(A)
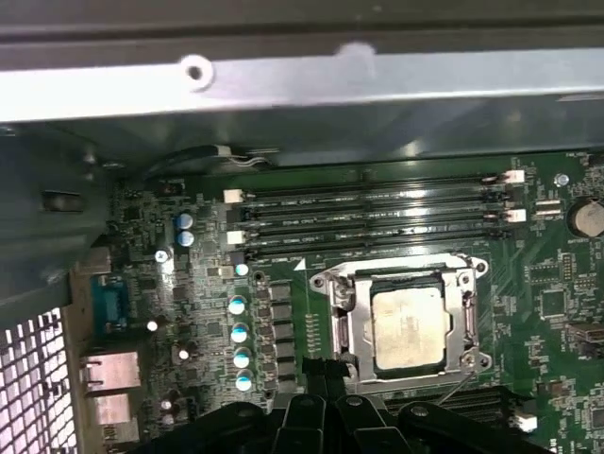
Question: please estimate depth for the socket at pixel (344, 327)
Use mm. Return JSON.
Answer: {"result_mm": 207}

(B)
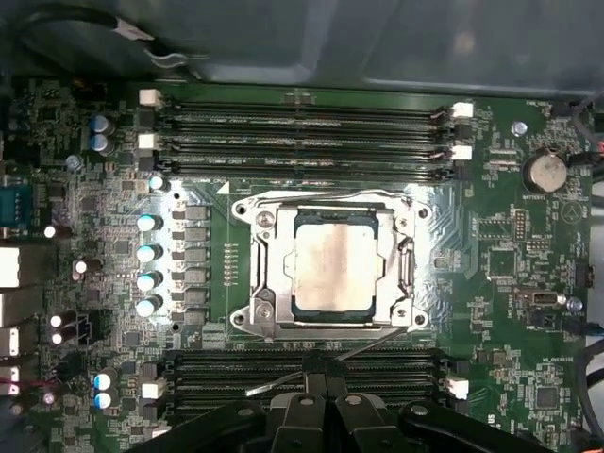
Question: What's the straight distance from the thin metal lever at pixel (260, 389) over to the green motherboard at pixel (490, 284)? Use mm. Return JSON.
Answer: {"result_mm": 135}

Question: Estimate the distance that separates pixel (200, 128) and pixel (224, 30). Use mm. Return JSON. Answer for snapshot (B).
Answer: {"result_mm": 53}

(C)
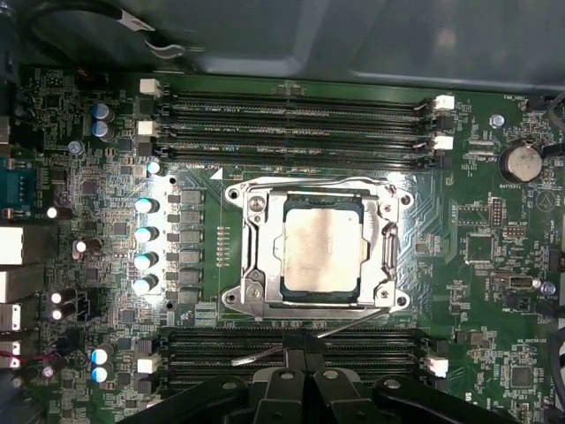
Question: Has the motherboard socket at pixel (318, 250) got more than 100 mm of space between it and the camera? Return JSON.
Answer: {"result": true}

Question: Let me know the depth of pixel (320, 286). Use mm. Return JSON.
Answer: {"result_mm": 186}

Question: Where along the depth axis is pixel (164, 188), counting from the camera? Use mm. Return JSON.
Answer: {"result_mm": 187}

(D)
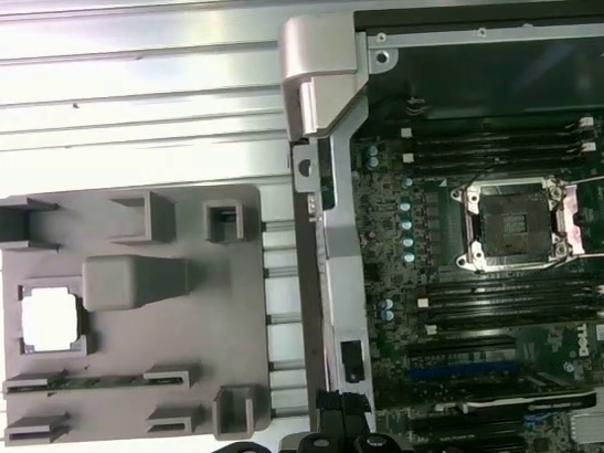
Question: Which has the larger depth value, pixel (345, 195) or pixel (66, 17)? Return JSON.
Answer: {"result": "pixel (66, 17)"}

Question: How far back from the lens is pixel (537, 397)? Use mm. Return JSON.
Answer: {"result_mm": 279}

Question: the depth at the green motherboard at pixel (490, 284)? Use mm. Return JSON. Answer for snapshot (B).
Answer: {"result_mm": 204}

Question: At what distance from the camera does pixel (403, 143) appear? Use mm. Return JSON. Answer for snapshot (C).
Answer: {"result_mm": 192}

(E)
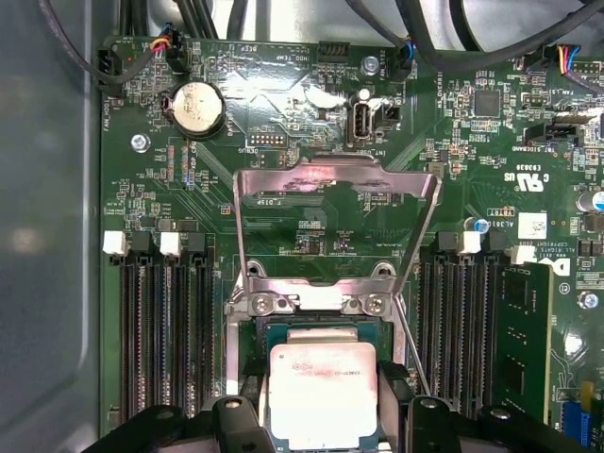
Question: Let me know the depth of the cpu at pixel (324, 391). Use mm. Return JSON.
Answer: {"result_mm": 150}

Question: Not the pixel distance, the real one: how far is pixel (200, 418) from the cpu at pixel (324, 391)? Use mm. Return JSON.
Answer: {"result_mm": 59}

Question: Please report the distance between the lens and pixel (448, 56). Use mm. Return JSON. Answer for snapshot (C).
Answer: {"result_mm": 164}

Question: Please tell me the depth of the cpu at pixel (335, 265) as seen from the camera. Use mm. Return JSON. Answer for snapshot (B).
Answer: {"result_mm": 188}

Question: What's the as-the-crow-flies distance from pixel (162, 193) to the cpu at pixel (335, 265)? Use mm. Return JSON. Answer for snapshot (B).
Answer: {"result_mm": 95}

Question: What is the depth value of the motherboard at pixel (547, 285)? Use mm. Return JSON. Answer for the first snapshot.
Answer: {"result_mm": 222}

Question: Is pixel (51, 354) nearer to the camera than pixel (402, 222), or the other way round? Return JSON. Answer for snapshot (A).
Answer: {"result": "pixel (51, 354)"}

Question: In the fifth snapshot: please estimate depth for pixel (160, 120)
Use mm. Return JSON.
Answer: {"result_mm": 154}

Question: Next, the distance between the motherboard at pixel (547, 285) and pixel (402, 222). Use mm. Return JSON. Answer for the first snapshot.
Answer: {"result_mm": 99}

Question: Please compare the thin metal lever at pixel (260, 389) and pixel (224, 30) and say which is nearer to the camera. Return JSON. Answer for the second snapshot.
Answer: {"result": "pixel (224, 30)"}

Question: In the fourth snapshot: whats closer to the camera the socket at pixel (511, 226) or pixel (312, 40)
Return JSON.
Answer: {"result": "pixel (312, 40)"}

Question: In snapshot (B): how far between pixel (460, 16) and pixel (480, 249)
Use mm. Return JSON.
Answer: {"result_mm": 120}

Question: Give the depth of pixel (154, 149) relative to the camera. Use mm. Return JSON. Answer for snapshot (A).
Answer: {"result_mm": 134}

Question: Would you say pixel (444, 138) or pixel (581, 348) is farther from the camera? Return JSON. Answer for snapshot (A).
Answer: {"result": "pixel (581, 348)"}

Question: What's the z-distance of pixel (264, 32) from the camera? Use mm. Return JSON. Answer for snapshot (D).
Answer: {"result_mm": 388}

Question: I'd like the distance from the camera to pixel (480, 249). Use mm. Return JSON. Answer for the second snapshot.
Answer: {"result_mm": 203}

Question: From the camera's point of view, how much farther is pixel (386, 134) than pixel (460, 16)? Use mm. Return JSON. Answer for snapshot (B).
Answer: {"result_mm": 65}

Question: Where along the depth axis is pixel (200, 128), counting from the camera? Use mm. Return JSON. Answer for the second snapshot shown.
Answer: {"result_mm": 188}

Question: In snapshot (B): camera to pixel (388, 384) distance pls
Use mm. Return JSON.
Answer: {"result_mm": 197}

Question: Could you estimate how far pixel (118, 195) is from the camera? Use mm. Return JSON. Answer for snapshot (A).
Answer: {"result_mm": 199}

